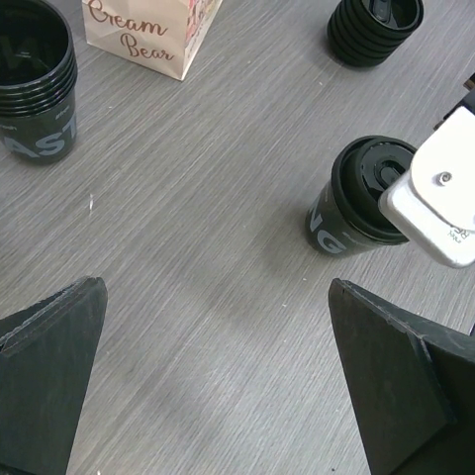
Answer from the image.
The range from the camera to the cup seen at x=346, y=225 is 31 centimetres.
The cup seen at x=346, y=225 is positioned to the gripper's right.
